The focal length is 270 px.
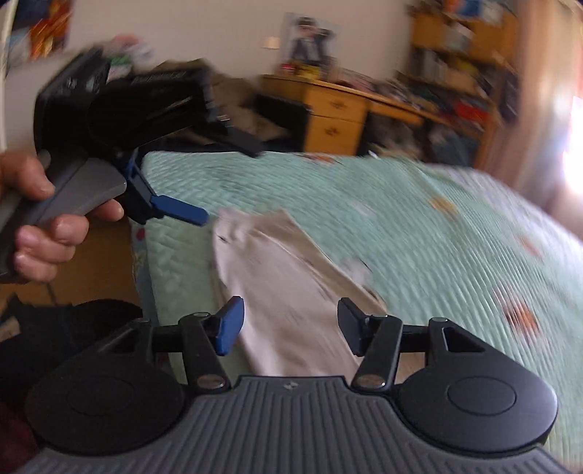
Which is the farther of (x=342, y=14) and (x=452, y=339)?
(x=342, y=14)

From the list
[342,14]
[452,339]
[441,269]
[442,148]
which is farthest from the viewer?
[442,148]

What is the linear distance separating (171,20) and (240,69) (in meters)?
0.57

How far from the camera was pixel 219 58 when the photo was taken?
1.37 meters

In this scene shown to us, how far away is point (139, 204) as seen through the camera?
21.5 centimetres

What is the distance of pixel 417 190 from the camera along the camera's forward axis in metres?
0.64

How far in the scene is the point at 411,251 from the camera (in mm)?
387

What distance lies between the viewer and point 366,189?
56.6 cm

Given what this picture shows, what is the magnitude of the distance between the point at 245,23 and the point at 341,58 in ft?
2.76

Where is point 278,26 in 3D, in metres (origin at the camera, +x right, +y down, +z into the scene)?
(-0.089, -1.405, 1.427)

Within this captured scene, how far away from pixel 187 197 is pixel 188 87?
0.890 ft

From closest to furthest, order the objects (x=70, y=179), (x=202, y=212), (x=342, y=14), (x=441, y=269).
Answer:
1. (x=70, y=179)
2. (x=202, y=212)
3. (x=441, y=269)
4. (x=342, y=14)

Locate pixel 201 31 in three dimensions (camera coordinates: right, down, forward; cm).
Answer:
(-52.8, -120.9, 121.2)

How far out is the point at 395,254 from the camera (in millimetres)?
372

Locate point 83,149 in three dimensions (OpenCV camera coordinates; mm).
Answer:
(-136, -58, 135)

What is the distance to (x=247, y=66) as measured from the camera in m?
1.50

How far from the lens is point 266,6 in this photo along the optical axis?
4.267 feet

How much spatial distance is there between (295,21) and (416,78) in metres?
1.30

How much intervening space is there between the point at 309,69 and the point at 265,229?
1.67 meters

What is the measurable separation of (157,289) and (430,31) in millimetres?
2898

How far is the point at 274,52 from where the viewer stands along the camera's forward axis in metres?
1.53

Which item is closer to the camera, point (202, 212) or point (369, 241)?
point (202, 212)
